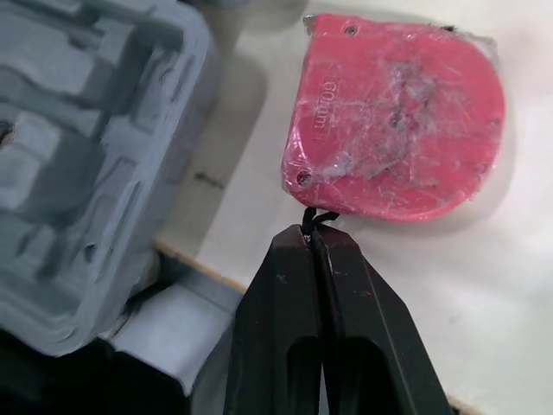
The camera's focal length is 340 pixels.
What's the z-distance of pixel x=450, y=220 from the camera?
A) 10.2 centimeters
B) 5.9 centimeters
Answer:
A
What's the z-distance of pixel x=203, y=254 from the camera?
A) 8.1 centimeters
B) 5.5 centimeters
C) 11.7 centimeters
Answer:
C
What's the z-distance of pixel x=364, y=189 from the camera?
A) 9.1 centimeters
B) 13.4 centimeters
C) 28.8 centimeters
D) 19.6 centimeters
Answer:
A
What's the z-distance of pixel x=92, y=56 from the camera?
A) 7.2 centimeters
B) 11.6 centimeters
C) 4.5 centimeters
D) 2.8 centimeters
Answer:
B
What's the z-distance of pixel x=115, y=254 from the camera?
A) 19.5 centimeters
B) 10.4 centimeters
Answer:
B
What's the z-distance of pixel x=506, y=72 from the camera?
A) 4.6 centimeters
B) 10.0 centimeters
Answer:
B
